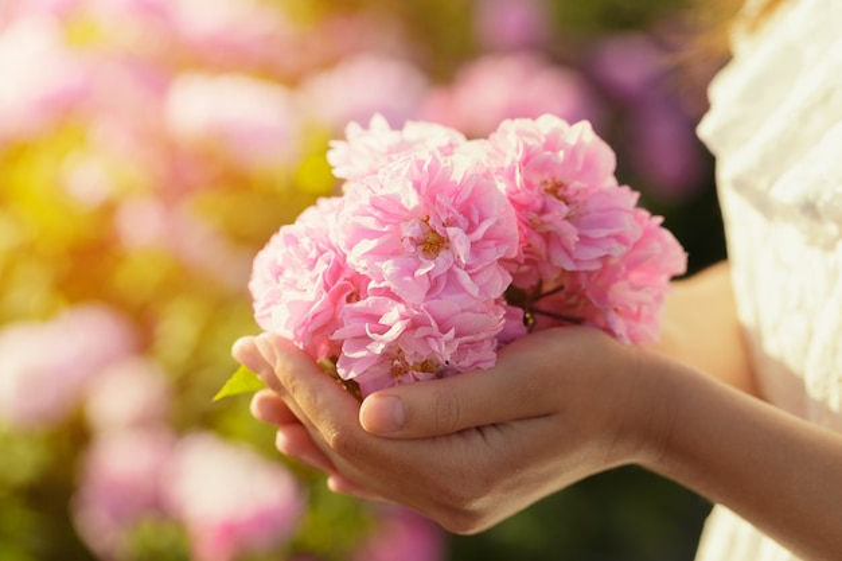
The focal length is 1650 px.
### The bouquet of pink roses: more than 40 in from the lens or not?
no

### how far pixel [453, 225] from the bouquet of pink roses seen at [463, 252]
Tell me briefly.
Around 0.6 in.

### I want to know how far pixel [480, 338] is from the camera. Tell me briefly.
Depth: 25.4 in.

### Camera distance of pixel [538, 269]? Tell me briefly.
I'd say 27.0 in.

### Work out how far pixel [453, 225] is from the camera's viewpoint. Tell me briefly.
Around 25.2 in.

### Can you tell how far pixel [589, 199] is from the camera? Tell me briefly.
Its depth is about 27.1 in.

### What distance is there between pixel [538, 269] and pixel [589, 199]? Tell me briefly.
I'd say 1.4 in.

